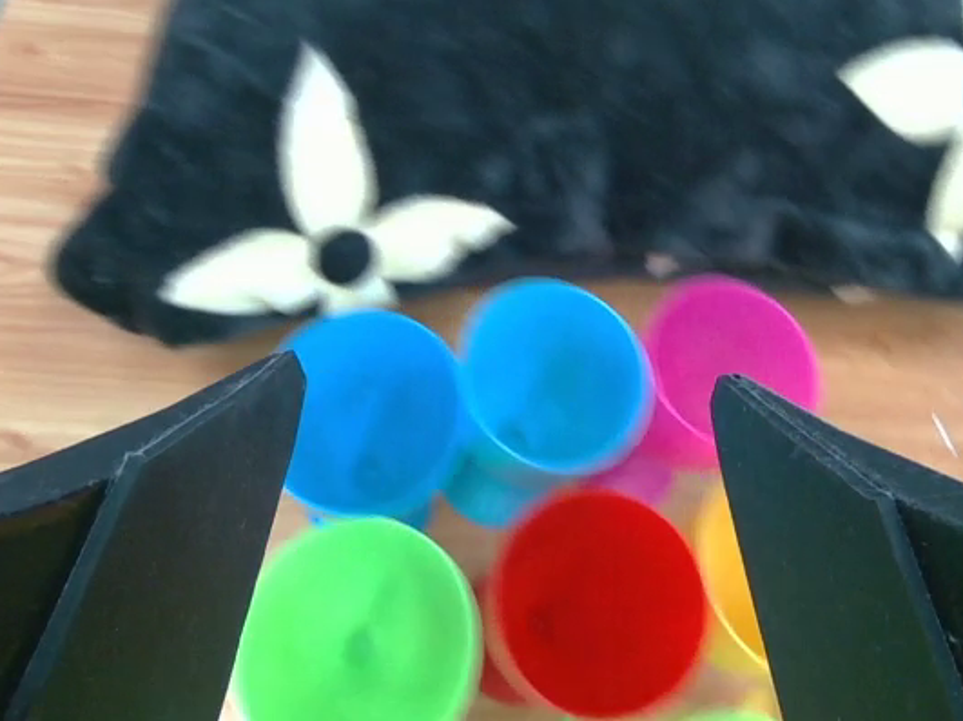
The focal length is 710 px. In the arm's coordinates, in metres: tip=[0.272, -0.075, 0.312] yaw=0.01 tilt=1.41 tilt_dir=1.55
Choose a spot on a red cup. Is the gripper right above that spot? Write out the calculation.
Red cup: at (592, 595)
Spot straight below the gripper: (415, 587)
Error right in the picture ≈ 0.080 m
Error up in the picture ≈ -0.012 m
Picture right, in the arm's axes = (cos(yaw), sin(yaw)) = (cos(0.01), sin(0.01)) = (1.000, 0.010)
Picture up, in the arm's axes = (-sin(yaw), cos(yaw)) = (-0.010, 1.000)
Move = error right × picture right + error up × picture up = 0.080 × (1.000, 0.010) + (-0.012) × (-0.010, 1.000) = (0.080, -0.011) m
New position = tip + move = (0.272, -0.075) + (0.080, -0.011) = (0.352, -0.086) m
Distance to move = √(0.080² + (-0.011)²) = 0.081 m
Lined up (within 0.02 m)? 0.081 ≥ 0.02, so no
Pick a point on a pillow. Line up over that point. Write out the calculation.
Pillow: at (443, 69)
Spot straight below the gripper: (415, 587)
Error right in the picture ≈ -0.018 m (as if seen from straight overhead; perspective puts the point's pixel right of the landing spot)
Error up in the picture ≈ 0.198 m
Picture right, in the arm's axes = (cos(yaw), sin(yaw)) = (cos(0.01), sin(0.01)) = (1.000, 0.010)
Picture up, in the arm's axes = (-sin(yaw), cos(yaw)) = (-0.010, 1.000)
Move = error right × picture right + error up × picture up = -0.018 × (1.000, 0.010) + 0.198 × (-0.010, 1.000) = (-0.020, 0.198) m
New position = tip + move = (0.272, -0.075) + (-0.020, 0.198) = (0.252, 0.123) m
Distance to move = √((-0.020)² + 0.198²) = 0.199 m
Lined up before the move (within 0.02 m)? 0.199 ≥ 0.02, so no
